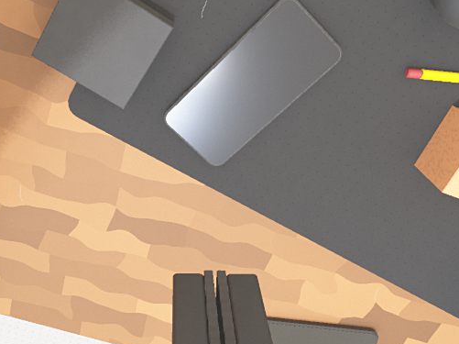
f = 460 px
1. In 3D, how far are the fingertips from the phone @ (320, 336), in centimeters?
41.3 cm from the fingertips.
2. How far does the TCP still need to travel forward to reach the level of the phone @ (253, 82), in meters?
0.263 m from the fingertips.
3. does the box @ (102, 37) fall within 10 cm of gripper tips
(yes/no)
No.
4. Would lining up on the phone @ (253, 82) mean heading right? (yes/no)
Yes.
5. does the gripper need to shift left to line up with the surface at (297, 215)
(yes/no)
No.
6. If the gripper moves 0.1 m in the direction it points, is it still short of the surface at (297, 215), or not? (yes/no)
Yes.
